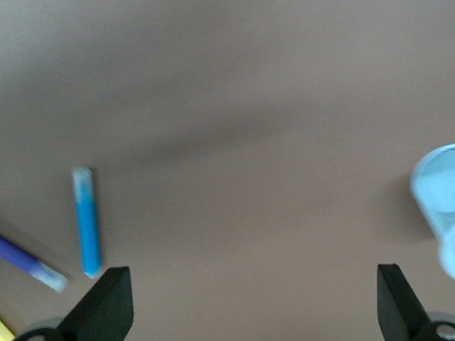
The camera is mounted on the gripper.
Query: Project the fingertip-to-blue marker at pixel (87, 222) vector onto the approach axis: how long is it in centimeters? Digits only.
Result: 25.7
Query: Side offset from my fingertips to the blue marker at pixel (87, 222) in centimeters?
Result: 18.7 to the left
